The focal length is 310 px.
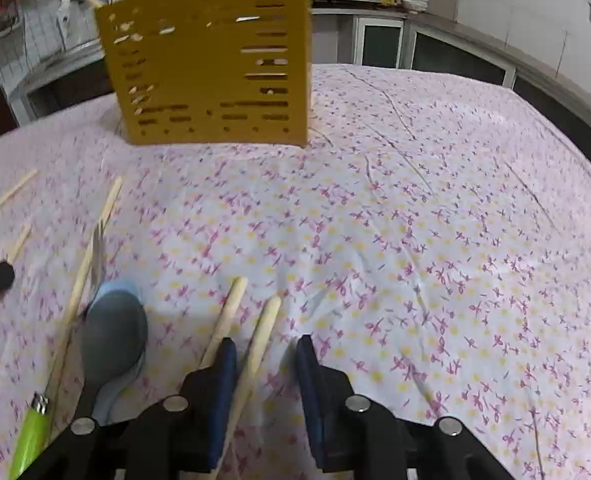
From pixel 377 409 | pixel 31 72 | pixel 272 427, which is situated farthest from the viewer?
pixel 31 72

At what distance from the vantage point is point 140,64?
181 millimetres

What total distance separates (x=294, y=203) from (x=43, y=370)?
165 mm

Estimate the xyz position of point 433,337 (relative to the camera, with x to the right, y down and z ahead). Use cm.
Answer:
(6.3, 4.2, 12.5)

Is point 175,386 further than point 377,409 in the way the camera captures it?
Yes

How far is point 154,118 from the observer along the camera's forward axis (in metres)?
0.216

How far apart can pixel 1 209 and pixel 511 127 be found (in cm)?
53.0

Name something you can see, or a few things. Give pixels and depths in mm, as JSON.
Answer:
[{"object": "spoon", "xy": [115, 332], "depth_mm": 113}, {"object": "holder", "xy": [213, 60], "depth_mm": 180}]

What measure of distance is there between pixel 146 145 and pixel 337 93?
0.190m

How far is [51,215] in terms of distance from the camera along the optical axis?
0.176 m

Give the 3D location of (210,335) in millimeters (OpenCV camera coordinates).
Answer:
(-36, 41, 125)

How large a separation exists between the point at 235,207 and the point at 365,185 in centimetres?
8.1

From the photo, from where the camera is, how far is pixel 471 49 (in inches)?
36.02

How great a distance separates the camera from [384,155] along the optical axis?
216mm

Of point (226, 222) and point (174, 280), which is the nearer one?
point (174, 280)

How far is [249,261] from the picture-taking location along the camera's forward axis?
0.496 ft

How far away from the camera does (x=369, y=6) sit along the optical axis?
1004 mm

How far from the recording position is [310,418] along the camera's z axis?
74mm
